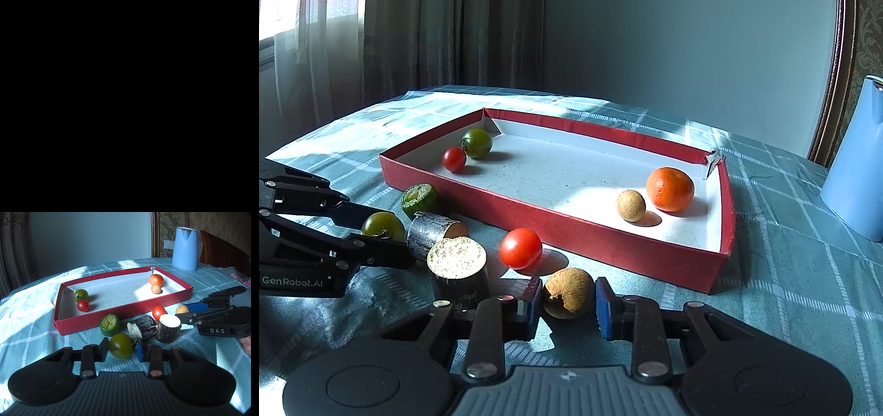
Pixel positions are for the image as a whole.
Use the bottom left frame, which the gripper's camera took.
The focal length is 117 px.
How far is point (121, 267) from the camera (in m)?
0.498
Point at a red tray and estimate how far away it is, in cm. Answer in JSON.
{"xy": [172, 300], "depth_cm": 23.7}
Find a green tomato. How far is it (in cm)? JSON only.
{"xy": [120, 345], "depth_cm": 13.4}
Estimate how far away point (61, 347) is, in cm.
16.4
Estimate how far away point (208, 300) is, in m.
0.177
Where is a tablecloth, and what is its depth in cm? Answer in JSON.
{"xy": [39, 331], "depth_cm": 19.2}
